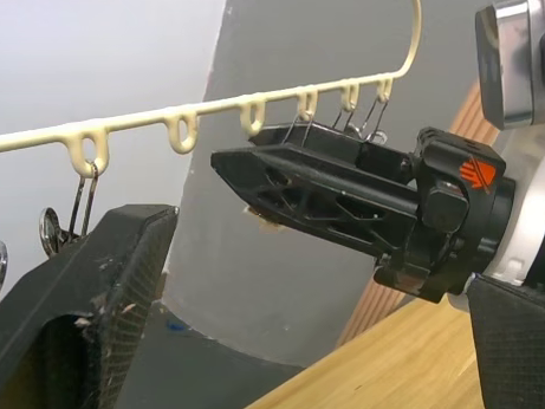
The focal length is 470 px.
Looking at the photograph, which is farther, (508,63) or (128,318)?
(508,63)

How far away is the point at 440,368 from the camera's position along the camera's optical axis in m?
0.454

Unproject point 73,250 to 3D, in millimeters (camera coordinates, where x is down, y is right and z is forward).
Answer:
(7, -31, 74)

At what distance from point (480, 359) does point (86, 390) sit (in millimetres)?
76

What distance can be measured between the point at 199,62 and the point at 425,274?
2.851 feet

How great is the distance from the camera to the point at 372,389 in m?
0.421

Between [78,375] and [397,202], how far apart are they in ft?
0.370

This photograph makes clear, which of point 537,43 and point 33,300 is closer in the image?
point 33,300

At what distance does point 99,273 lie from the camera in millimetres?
70

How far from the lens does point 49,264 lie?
0.071m

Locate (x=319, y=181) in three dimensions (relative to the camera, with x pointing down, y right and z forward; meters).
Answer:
(-0.007, 0.015, 0.151)

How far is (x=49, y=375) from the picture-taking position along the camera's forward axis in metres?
0.063

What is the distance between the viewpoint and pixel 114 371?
0.070 meters

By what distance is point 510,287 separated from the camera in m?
0.091

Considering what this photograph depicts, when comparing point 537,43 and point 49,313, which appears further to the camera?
point 537,43

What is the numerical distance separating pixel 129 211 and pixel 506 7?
0.123 m

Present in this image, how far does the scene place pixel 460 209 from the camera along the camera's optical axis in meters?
0.146

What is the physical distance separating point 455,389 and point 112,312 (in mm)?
444

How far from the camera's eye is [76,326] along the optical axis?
0.062m

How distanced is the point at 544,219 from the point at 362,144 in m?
0.068

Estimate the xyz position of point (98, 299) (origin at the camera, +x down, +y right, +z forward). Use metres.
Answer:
(0.013, -0.024, 0.065)
